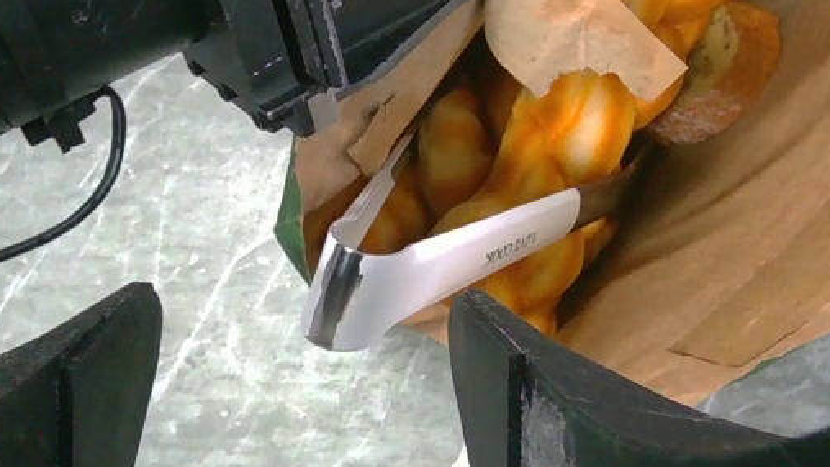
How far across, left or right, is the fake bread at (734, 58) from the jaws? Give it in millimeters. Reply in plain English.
The lateral shift required before the jaws line up with the fake bread at (734, 58) is 167 mm right.
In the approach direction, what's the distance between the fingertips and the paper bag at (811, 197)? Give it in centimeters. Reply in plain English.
Moving straight along its axis, the tool tip reaches the level of the paper bag at (811, 197) after 6.7 cm.
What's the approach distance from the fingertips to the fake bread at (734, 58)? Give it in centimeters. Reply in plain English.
The approach-axis offset between the TCP and the fake bread at (734, 58) is 15.0 cm.
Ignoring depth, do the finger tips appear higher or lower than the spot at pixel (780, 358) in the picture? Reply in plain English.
In the picture, the finger tips appear higher than the spot at pixel (780, 358).
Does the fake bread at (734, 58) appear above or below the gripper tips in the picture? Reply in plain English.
In the picture, the fake bread at (734, 58) is above the gripper tips.
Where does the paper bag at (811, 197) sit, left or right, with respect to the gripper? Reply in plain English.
With respect to the fingers, the paper bag at (811, 197) is located on the right.
